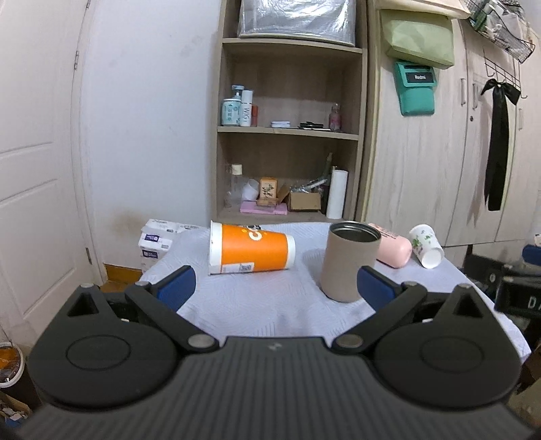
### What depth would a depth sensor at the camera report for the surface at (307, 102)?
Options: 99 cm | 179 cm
99 cm

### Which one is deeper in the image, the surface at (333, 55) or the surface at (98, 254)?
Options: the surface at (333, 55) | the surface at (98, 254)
the surface at (98, 254)

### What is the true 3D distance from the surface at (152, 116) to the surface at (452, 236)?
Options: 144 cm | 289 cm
144 cm

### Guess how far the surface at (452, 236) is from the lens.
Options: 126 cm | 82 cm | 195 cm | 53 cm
82 cm

